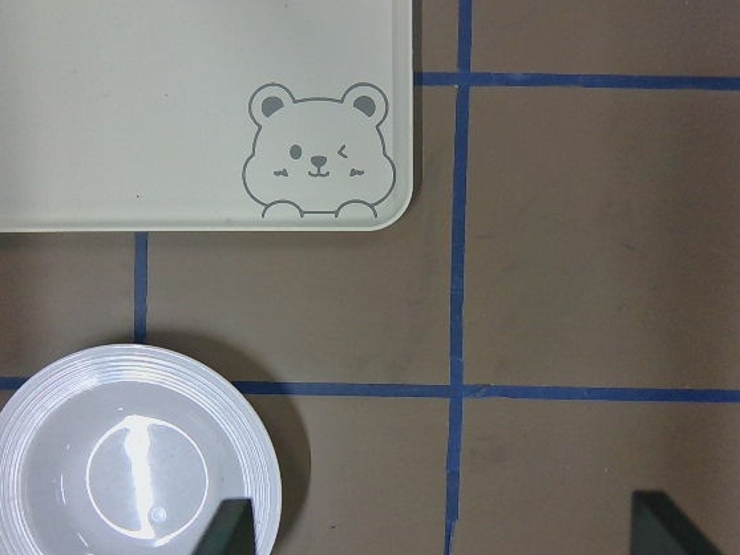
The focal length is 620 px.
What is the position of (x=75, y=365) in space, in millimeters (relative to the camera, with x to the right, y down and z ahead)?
(-214, 64, 456)

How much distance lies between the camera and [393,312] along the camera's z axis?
47.5 cm

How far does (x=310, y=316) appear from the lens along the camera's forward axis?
0.478 metres

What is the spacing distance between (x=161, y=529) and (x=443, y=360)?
25.7cm

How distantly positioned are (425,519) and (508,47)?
14.52 inches

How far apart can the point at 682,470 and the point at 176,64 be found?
1.634ft

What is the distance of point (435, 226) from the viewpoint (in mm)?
471

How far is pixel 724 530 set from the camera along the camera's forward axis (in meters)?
0.471

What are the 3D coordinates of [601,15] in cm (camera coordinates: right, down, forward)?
(17.3, -19.7, 45.9)

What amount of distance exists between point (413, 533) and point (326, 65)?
36.7 centimetres

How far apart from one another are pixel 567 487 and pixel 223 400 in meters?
0.272

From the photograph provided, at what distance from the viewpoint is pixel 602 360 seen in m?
0.469

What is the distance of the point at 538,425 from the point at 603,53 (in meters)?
0.287

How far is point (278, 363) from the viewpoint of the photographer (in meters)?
0.481

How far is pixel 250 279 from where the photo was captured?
479 mm

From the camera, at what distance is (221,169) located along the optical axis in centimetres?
47.4

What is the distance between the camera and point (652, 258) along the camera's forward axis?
0.464m

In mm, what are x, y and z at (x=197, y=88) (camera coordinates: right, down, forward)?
(-130, -143, 473)
